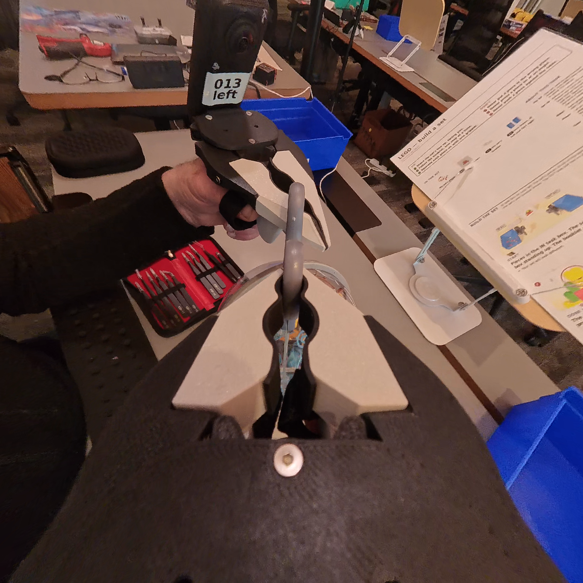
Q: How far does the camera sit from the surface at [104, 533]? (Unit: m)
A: Roughly 0.040 meters.
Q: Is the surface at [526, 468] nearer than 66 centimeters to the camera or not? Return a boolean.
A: True
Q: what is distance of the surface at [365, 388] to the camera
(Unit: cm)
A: Roughly 6.8 centimeters.
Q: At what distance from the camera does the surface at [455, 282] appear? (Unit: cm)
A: Roughly 58.2 centimeters.
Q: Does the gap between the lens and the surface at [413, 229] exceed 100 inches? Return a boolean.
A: False
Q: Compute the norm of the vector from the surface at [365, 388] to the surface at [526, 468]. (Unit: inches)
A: Roughly 21.5 inches.
